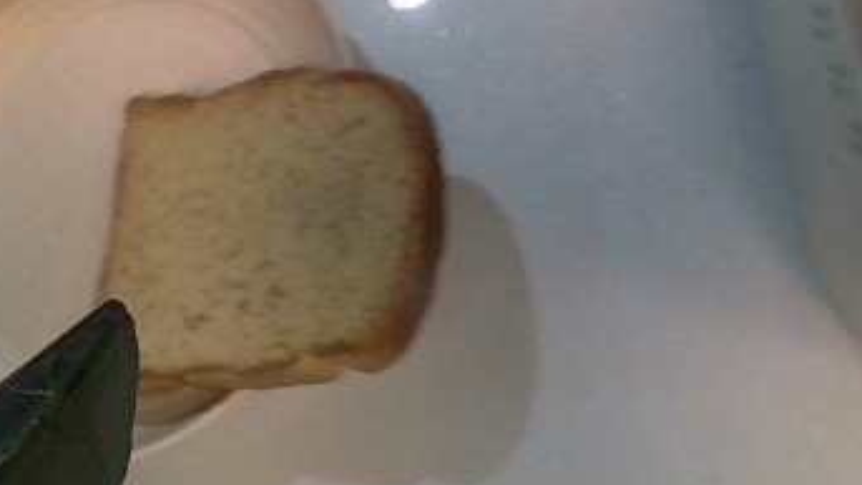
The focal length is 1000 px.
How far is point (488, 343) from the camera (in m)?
0.363
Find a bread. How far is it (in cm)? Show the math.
Pixel: (277, 197)
Opposite edges: (262, 75), (280, 384)
Size in the image = √((280 − 262)² + (384 − 75)²) = 310 px
True size ≈ 11.1 cm
Depth = focal length × true size ÷ size in the image = 1000 × 11.1 ÷ 310 = 35.8 cm
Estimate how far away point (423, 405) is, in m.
0.361
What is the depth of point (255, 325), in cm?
32.6
